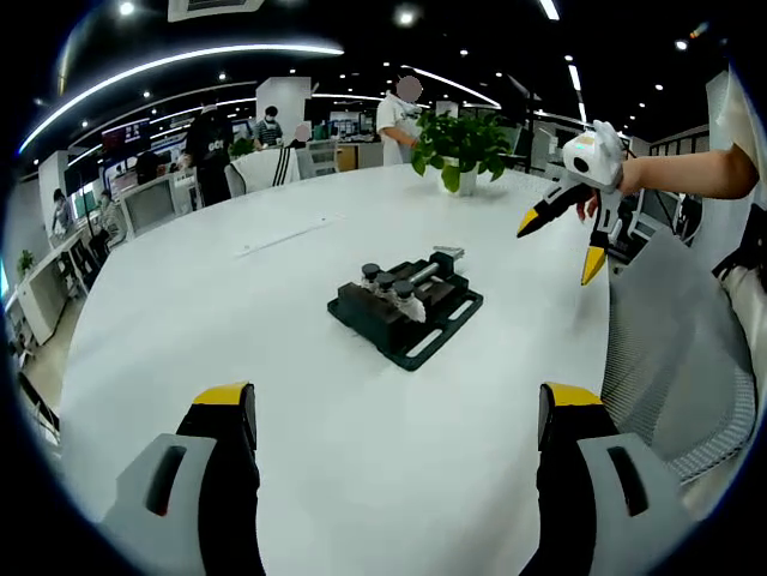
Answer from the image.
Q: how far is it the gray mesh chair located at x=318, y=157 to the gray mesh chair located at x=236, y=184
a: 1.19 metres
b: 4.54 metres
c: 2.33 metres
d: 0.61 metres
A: c
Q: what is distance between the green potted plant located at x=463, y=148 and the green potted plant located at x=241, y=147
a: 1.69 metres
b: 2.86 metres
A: b
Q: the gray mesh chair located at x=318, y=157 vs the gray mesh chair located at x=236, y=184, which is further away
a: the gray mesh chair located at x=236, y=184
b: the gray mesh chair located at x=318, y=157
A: b
